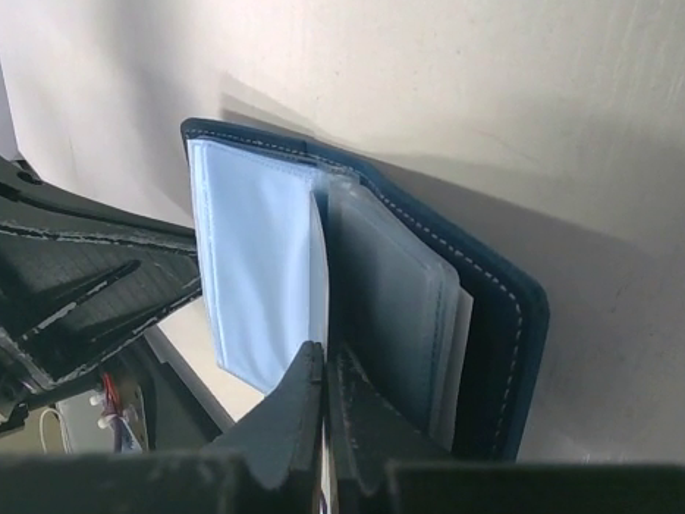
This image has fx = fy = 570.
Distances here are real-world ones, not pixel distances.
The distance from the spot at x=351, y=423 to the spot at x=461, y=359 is 4.2 cm.
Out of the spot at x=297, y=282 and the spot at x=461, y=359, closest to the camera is the spot at x=461, y=359.
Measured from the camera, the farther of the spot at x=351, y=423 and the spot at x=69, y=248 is the spot at x=69, y=248.
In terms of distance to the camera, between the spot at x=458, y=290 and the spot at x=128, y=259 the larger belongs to the spot at x=128, y=259.
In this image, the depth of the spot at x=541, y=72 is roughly 11.8 cm.
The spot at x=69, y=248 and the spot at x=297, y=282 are 8.7 cm apart.
